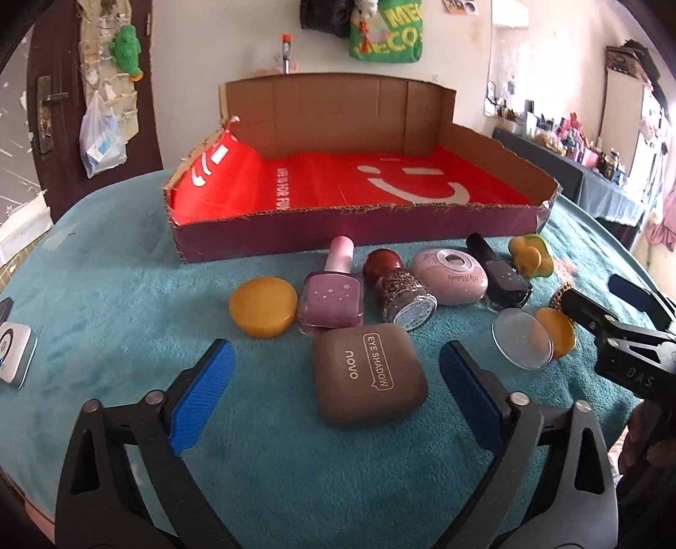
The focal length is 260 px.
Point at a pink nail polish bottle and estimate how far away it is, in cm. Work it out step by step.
Pixel: (331, 295)
Edge pixels: (302, 290), (359, 278)
Apparent size = √((359 - 302)² + (290 - 278)²) = 58 px
Real size ≈ 3.3 cm
Distance = focal length × real size / apparent size = 260 × 3.3 / 58 = 14.8 cm
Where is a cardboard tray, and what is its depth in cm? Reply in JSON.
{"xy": [493, 156], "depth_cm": 27.7}
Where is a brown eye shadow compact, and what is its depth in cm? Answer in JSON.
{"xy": [367, 373], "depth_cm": 10.3}
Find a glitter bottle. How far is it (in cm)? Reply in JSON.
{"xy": [399, 291], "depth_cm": 13.5}
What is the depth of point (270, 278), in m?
0.147
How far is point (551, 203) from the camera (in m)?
0.195
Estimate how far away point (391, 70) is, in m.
0.945
